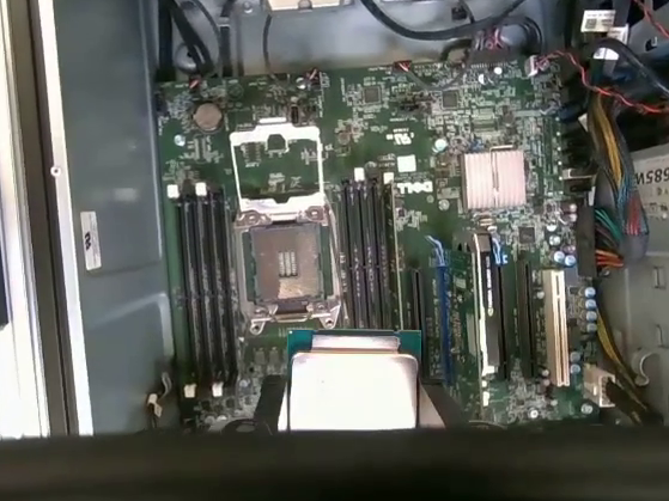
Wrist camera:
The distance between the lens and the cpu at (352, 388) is 174 millimeters.
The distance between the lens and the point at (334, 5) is 274 millimeters.
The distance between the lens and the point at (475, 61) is 356 millimeters.
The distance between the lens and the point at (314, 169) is 356 millimeters.
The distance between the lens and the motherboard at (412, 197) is 360 millimeters.
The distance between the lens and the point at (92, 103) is 242 millimeters.
